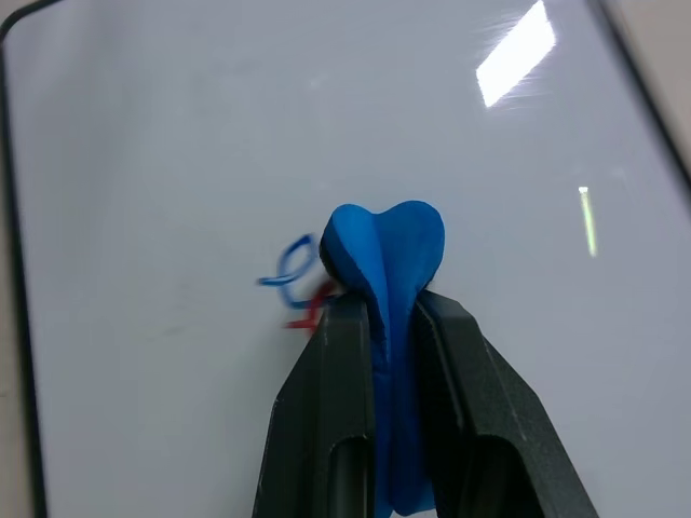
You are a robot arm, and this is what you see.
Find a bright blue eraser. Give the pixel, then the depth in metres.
(387, 253), 0.099m
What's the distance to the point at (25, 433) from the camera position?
~0.145m.
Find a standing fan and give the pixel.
I'd need a view that shows the standing fan, and this one doesn't.
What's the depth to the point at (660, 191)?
~0.128m.
